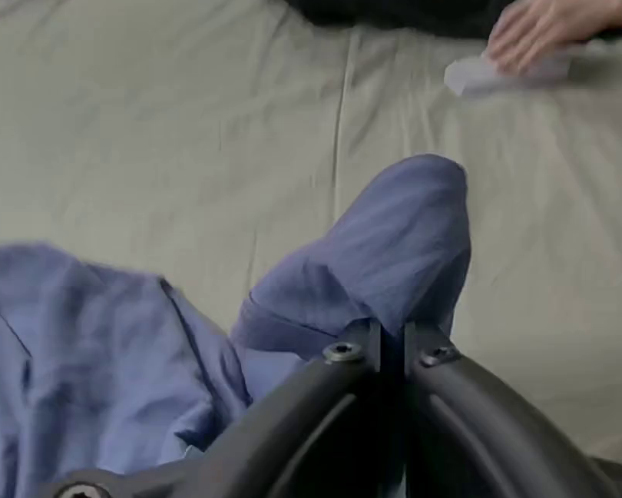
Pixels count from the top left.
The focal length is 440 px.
> For this image, is point (282, 170) less than 20 cm away from the camera?
No
> For this image, is point (267, 36) less than 70 cm away from the camera?
Yes
> For this image, is point (445, 124) less than 86 cm away from the camera?
Yes
> For this image, is point (80, 439) less than 50 cm away from the camera?
Yes
> For this image, is point (601, 158) less than 20 cm away from the camera?
No
